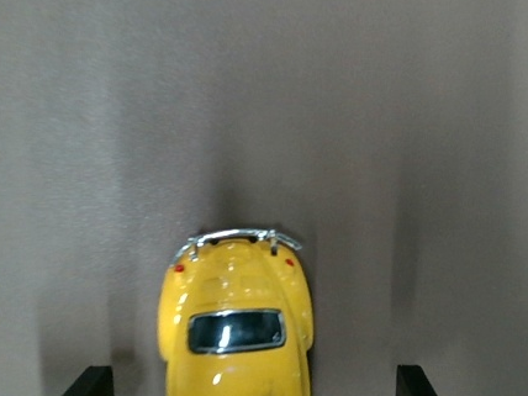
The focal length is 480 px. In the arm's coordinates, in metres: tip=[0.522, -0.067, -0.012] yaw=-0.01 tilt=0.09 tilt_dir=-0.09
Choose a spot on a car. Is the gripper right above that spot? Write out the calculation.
Car: pixel (237, 374)
Spot straight below the gripper: (256, 374)
Gap right in the image ≈ -0.005 m
Gap up in the image ≈ 0.019 m
Image right, in the arm's axes = (cos(yaw), sin(yaw)) = (cos(-0.01), sin(-0.01)) = (1.000, -0.010)
Image up, in the arm's axes = (-sin(yaw), cos(yaw)) = (0.010, 1.000)
Move = gap right × image right + gap up × image up = -0.005 × (1.000, -0.010) + 0.019 × (0.010, 1.000) = (-0.005, 0.019) m
Goal = tip + move = (0.522, -0.067) + (-0.005, 0.019) = (0.517, -0.048) m
Length of the move = √((-0.005)² + 0.019²) = 0.01965 m
Lined up (within 0.02 m)? 0.01965 < 0.02, so yes
